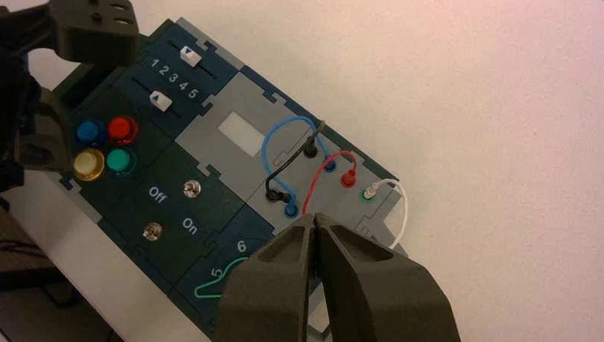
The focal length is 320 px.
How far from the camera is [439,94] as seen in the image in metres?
0.419

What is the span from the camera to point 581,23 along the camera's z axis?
1.435 ft

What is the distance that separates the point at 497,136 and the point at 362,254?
1.285 ft

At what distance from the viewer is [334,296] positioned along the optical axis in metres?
0.108

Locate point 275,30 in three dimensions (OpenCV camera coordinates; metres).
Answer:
(-0.038, -0.199, 0.447)

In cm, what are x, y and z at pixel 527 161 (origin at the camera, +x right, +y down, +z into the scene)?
(27.8, -1.2, 39.5)

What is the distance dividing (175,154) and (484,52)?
0.417m

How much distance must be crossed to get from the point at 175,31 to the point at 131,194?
0.184 m

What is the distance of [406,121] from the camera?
0.411 metres

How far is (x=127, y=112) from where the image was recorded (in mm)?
328

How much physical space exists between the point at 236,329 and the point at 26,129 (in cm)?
24.5

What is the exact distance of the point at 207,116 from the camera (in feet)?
1.066

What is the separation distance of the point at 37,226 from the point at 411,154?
18.76 inches

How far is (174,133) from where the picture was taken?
0.322 meters

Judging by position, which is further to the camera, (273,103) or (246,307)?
(273,103)

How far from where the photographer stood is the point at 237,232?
0.298 metres

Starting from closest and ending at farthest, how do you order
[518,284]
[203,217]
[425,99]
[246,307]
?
[246,307] → [203,217] → [518,284] → [425,99]

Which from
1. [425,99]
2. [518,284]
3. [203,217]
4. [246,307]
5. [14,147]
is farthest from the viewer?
[425,99]

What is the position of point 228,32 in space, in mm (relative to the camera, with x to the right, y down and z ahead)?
(-105, -197, 448)

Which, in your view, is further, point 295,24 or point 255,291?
point 295,24

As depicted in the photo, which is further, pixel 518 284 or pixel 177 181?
pixel 518 284

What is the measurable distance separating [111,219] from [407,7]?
461mm

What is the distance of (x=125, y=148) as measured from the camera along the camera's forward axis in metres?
0.320
